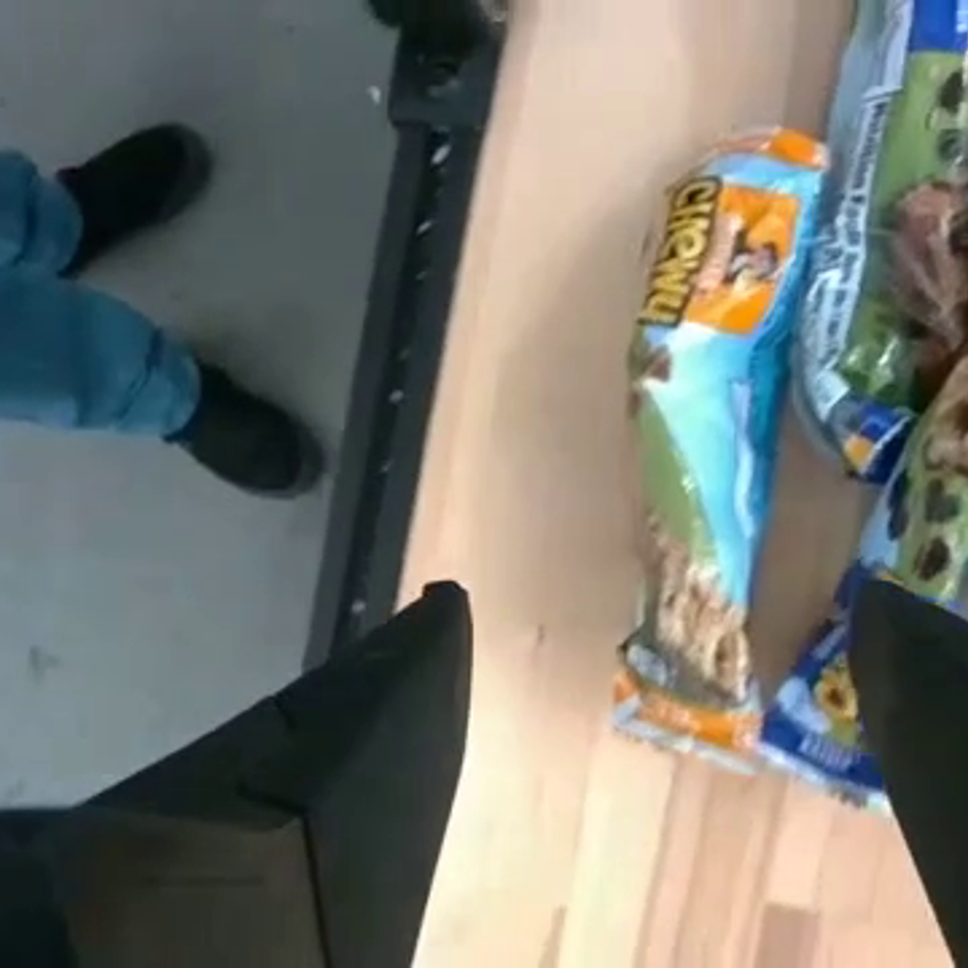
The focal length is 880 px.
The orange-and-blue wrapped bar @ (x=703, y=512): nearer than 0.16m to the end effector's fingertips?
yes
